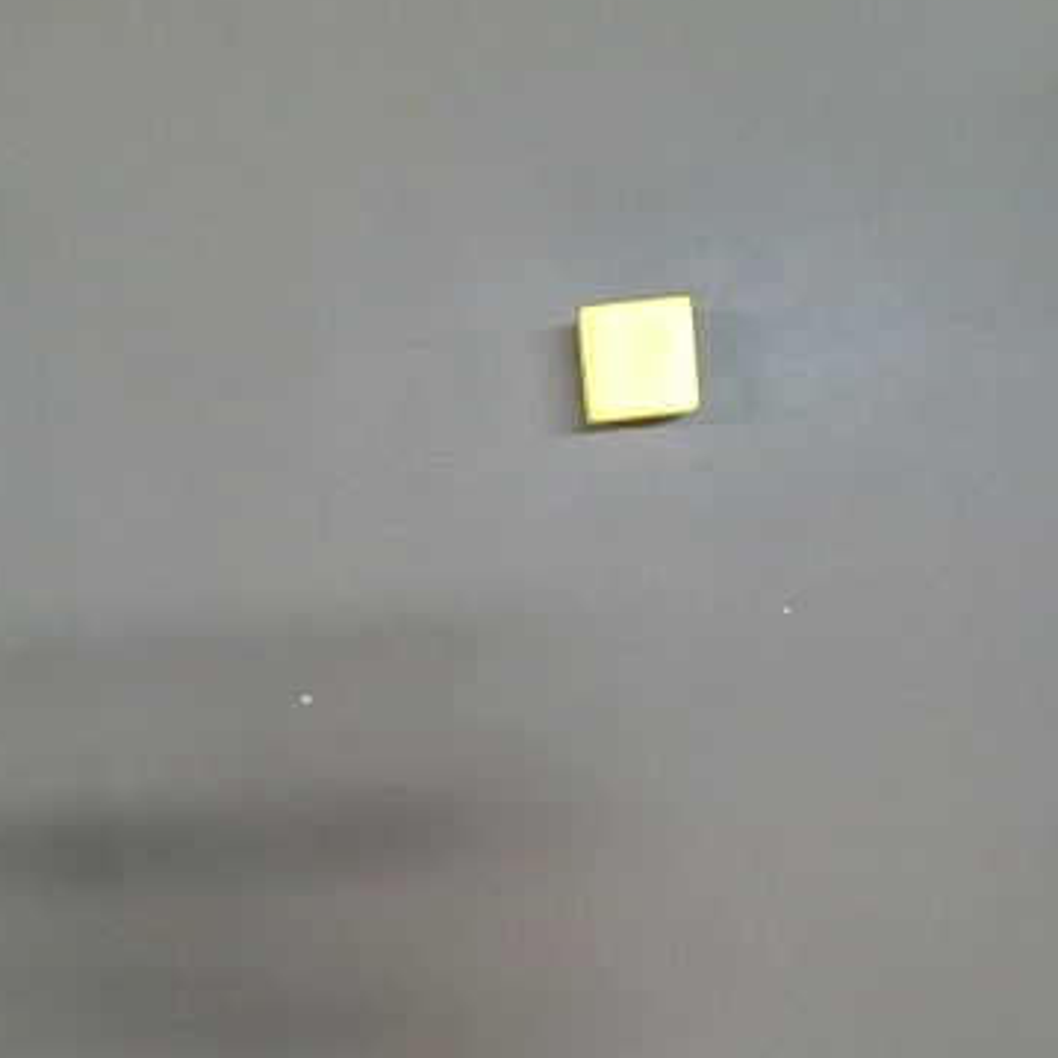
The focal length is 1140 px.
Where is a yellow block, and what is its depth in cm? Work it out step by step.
Pixel: (638, 343)
Opposite edges: (580, 366), (698, 354)
Size in the image = √((698 − 580)² + (366 − 354)²) = 119 px
Actual size ≈ 5.2 cm
Depth = focal length × actual size / size in the image = 1140 × 5.2 / 119 = 49.8 cm
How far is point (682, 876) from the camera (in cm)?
59.0
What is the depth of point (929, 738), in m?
0.57
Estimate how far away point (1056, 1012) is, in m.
0.60
